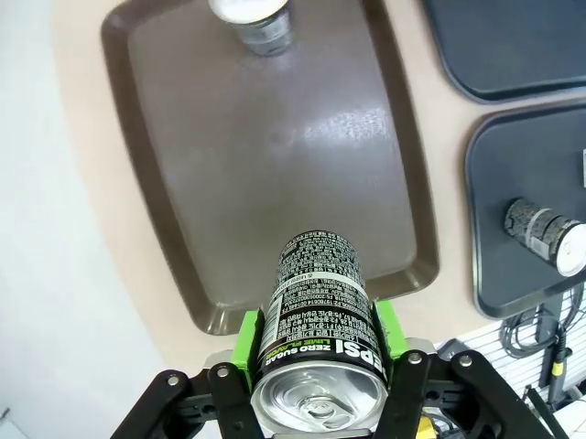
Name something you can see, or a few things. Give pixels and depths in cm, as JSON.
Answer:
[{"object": "can", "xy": [316, 292], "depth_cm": 12.7}]

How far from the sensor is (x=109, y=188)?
34.1 centimetres

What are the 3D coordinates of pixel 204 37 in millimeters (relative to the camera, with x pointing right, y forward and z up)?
(-96, 283, 202)

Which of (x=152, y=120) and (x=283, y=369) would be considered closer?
(x=283, y=369)

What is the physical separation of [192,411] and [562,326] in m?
0.82

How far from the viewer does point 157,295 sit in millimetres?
389

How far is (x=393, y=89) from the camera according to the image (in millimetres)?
296

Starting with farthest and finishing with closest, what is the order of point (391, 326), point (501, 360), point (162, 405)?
point (501, 360), point (391, 326), point (162, 405)

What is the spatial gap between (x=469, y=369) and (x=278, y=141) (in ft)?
0.92

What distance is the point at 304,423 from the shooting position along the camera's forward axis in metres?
0.10

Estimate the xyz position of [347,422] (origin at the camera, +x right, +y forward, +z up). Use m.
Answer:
(0.017, 0.103, -0.065)

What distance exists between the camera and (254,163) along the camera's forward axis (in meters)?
0.33

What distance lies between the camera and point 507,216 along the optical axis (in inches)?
13.08

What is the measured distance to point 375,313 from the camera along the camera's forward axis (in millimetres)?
133

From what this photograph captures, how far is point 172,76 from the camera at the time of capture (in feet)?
0.97

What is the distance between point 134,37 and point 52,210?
24.4 cm

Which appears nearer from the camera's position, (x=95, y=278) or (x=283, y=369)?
(x=283, y=369)

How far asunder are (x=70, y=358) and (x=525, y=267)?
0.71 metres
